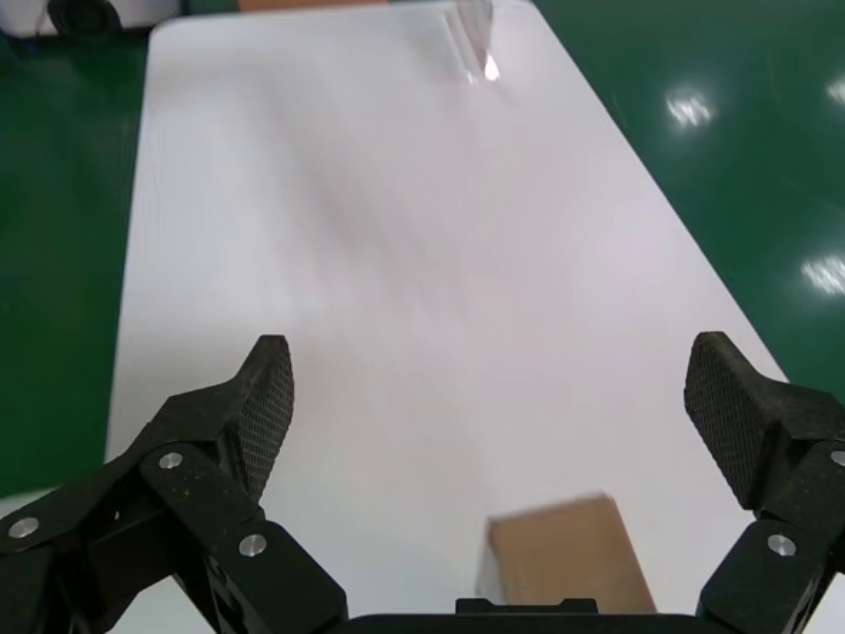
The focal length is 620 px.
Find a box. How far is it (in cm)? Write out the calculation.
Pixel: (557, 550)
Opposite edges: (484, 554), (634, 554)
Size in pixels = 634 - 484 = 150 px
Physical size: about 5.4 cm
Depth = focal length * physical size / size in pixels = 620 * 5.4 / 150 = 22.3 cm
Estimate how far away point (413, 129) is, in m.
0.724
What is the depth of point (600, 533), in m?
0.226
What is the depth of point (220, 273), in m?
0.602
